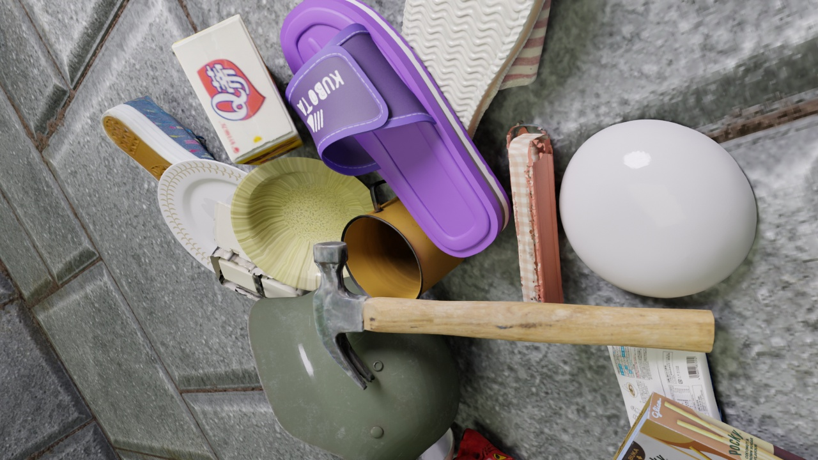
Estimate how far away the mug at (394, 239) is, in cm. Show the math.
Opposite edges: (370, 187), (452, 270)
Real size: about 11.8 cm
Apparent size = sqrt((452 - 370)^2 + (270 - 187)^2) = 117 px
Focal length: about 590 px
Depth = focal length * real size / apparent size = 590 * 11.8 / 117 = 59.5 cm
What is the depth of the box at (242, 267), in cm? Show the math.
Opposite edges: (216, 203), (299, 296)
Real size: about 16.7 cm
Apparent size = sqrt((299 - 216)^2 + (296 - 203)^2) = 125 px
Depth = focal length * real size / apparent size = 590 * 16.7 / 125 = 78.8 cm
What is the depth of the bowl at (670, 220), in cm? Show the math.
Opposite edges: (559, 210), (757, 210)
Real size: about 15.2 cm
Apparent size = 757 - 559 = 198 px
Depth = focal length * real size / apparent size = 590 * 15.2 / 198 = 45.3 cm
